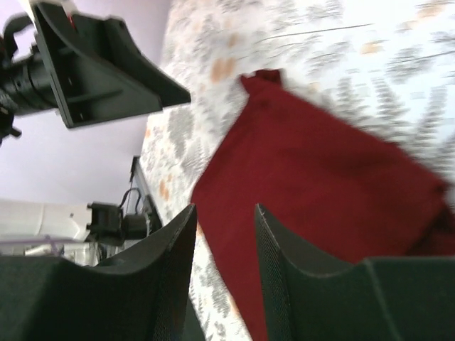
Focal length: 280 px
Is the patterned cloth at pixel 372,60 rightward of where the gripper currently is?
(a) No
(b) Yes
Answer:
b
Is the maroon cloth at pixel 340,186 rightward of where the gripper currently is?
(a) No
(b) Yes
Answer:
b
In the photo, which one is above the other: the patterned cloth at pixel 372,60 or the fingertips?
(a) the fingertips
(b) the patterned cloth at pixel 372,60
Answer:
b
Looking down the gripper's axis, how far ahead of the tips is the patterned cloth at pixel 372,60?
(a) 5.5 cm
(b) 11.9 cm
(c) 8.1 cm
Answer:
b
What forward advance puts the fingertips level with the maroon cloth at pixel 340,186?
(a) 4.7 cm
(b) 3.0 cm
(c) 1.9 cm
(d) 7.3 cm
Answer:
a
